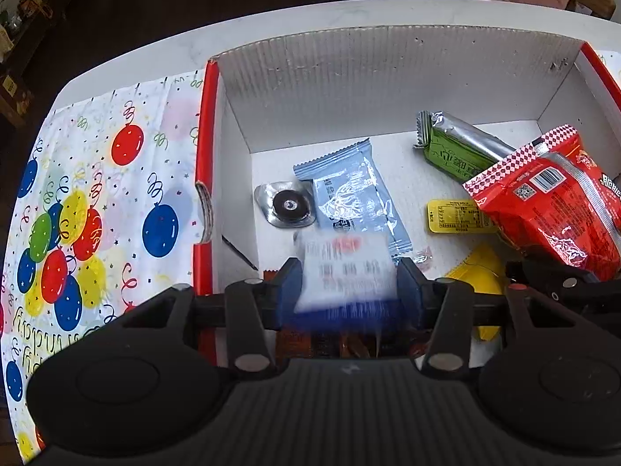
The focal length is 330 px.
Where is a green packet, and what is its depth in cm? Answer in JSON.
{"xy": [454, 146], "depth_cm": 22.8}
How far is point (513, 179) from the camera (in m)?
0.180
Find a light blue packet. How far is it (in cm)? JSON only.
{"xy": [351, 196], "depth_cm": 23.3}
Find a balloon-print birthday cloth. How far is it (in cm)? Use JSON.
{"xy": [106, 226], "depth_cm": 23.9}
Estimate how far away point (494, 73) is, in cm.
22.9
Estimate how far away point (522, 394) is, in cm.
4.5
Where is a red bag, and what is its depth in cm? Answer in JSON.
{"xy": [552, 202], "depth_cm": 15.8}
